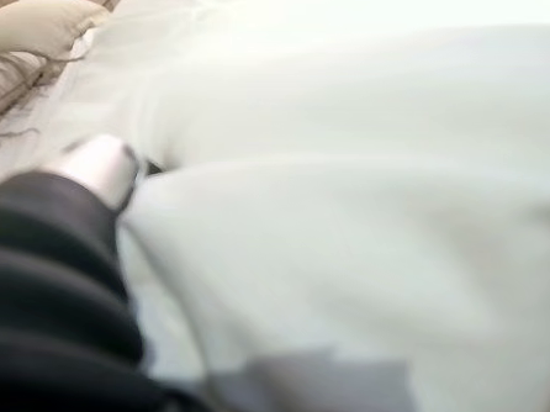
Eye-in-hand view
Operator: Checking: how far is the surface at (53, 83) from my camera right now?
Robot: 90.0 centimetres or so.
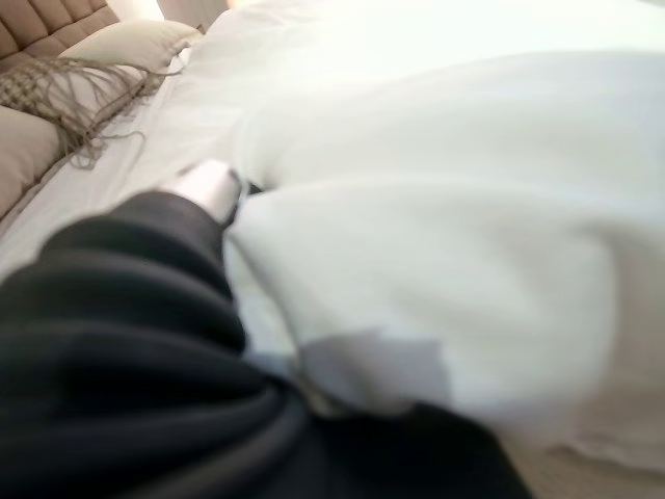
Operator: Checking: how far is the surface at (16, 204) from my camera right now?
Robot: 59.6 centimetres or so.
